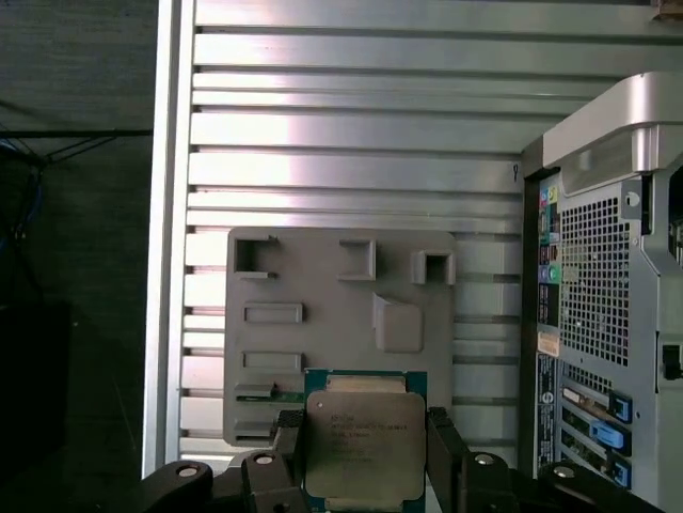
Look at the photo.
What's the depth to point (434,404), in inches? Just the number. 15.9
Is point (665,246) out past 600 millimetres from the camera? No.
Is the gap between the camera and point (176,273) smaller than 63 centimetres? Yes.
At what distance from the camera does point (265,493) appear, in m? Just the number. 0.093
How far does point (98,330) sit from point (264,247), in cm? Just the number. 110.2
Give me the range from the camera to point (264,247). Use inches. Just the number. 16.1
